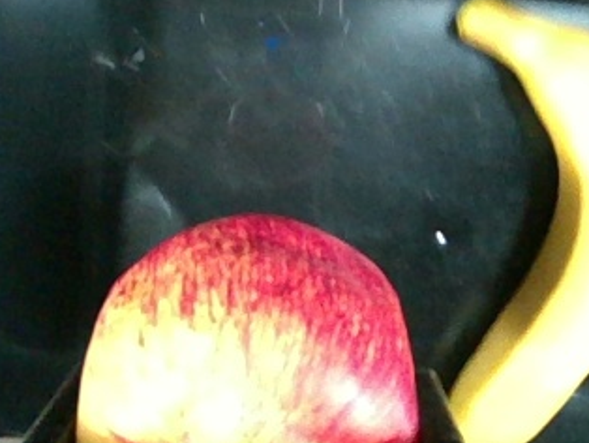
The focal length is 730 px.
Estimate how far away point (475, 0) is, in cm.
28.6
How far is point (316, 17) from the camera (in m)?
0.294
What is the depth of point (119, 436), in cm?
12.4
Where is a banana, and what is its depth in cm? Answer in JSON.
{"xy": [550, 336], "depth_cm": 27.9}
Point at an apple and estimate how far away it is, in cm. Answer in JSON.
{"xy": [250, 413], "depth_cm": 12.2}
